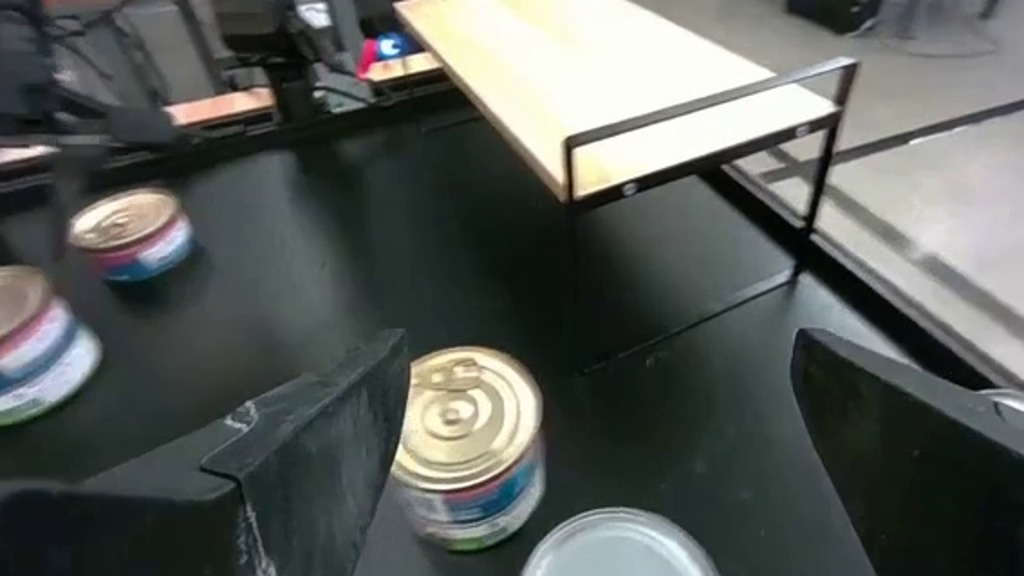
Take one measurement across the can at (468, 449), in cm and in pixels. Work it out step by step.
Actual size: about 10.7 cm
Endpoints: (468, 347), (468, 549)
Apparent size = 549 - 347 = 202 px
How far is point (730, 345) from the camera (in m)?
0.42
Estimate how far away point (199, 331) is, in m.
0.45
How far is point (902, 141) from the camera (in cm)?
216.3
